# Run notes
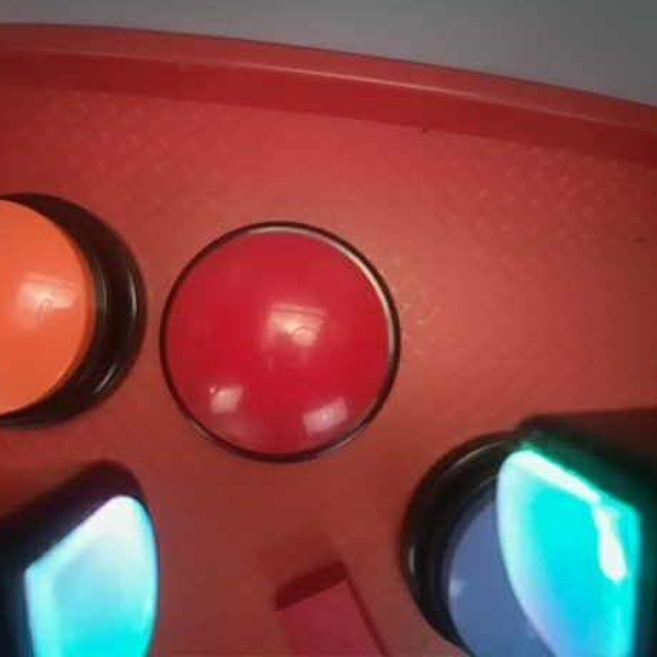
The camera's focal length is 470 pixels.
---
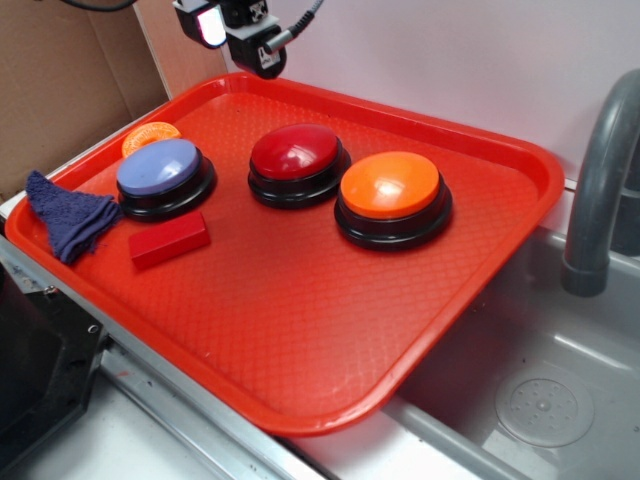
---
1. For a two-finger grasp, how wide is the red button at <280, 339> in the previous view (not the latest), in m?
0.075 meters
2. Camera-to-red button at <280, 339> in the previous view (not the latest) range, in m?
0.147 meters
